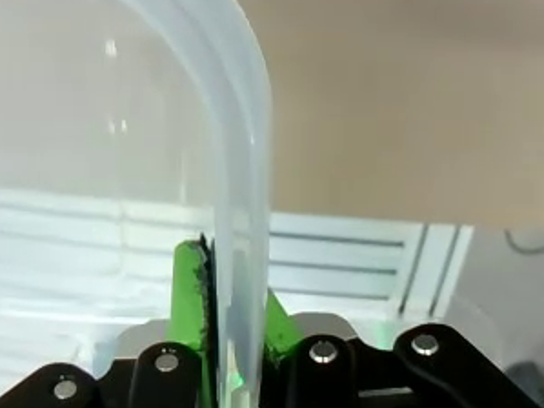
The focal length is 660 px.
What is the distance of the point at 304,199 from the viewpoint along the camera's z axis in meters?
0.376

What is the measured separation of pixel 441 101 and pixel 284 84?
0.087 metres

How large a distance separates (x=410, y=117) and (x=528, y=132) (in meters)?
0.073

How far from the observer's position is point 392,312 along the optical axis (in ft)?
1.945

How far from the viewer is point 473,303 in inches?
59.30

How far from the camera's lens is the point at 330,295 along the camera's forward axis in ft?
1.895

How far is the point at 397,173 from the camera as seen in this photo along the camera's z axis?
37.0 cm

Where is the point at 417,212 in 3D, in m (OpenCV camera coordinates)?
(0.086, 0.006, 0.385)

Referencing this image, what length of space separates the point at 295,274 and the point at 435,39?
28.1 cm

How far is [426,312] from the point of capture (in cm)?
59.6

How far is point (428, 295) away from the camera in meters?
0.585

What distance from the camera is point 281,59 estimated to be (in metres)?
0.333

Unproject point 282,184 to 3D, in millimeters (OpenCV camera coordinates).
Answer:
(6, -11, 372)

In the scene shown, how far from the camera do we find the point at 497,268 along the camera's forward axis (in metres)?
1.458

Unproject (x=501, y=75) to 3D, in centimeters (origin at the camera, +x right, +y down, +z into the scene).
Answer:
(12.7, -6.7, 34.2)
